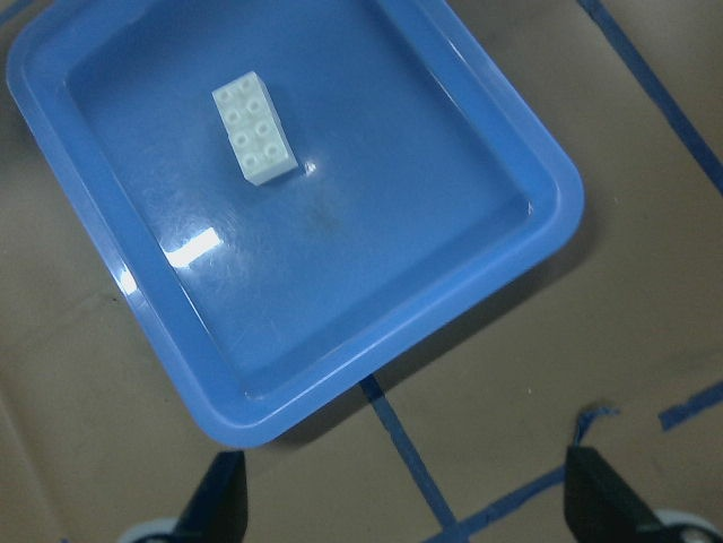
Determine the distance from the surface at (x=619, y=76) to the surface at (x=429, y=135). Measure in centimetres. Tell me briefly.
The surface at (x=619, y=76) and the surface at (x=429, y=135) sit about 12 centimetres from each other.

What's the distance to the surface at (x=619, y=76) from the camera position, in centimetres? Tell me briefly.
From the lens, the surface at (x=619, y=76) is about 31 centimetres away.

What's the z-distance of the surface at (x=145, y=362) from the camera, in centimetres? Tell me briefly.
Measured from the camera, the surface at (x=145, y=362) is 35 centimetres away.

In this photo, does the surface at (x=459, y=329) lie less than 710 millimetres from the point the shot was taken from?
Yes

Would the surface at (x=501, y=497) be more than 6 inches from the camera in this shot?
Yes

